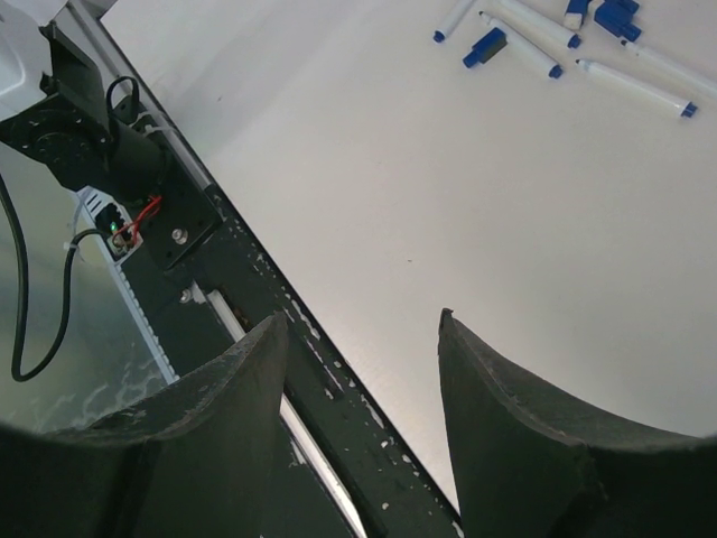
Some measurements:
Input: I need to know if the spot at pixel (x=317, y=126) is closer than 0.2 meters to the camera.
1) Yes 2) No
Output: 2
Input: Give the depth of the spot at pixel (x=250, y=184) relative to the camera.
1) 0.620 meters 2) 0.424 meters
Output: 2
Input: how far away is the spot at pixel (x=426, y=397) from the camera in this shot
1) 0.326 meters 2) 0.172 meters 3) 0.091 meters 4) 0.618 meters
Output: 1
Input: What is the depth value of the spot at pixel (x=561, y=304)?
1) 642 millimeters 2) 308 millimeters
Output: 2
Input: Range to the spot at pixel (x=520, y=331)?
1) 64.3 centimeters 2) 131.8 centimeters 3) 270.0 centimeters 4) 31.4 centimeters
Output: 4
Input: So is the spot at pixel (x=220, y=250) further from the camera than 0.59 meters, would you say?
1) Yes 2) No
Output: 2
